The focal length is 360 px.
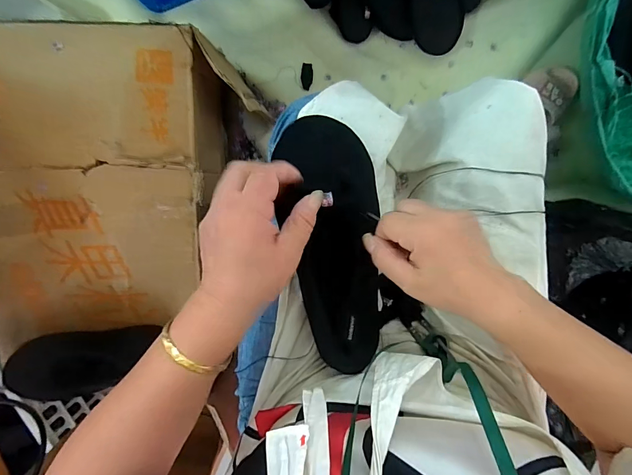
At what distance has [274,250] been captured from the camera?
278 mm

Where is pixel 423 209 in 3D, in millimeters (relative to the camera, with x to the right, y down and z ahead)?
(92, -24, 302)

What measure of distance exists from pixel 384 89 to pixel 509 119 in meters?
0.447

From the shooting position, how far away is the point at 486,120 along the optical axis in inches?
14.83

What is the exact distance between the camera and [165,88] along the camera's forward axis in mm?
513

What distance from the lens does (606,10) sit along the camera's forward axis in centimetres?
53.4

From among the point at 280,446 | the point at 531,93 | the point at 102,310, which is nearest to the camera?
the point at 280,446

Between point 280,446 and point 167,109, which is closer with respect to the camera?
point 280,446

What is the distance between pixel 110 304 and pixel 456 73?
31.55 inches

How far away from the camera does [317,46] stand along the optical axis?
768 mm

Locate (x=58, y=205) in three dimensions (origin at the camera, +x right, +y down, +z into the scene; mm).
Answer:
(-357, -45, 517)

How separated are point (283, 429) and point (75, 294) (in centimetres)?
44.3

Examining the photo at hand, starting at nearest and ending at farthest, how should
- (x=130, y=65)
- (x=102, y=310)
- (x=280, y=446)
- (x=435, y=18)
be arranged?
(x=280, y=446)
(x=130, y=65)
(x=102, y=310)
(x=435, y=18)

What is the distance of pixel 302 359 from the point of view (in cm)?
39.6

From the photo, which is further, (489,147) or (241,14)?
(241,14)

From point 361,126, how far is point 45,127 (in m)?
0.442

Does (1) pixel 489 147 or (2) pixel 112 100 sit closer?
(1) pixel 489 147

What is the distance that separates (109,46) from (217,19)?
336 mm

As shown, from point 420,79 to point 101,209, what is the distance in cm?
66.4

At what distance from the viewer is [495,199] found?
36.9 centimetres

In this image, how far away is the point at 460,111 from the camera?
0.396 metres

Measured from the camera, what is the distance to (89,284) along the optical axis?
53.9 cm

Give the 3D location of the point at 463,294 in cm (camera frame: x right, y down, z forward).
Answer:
(11.6, 4.4, 27.8)
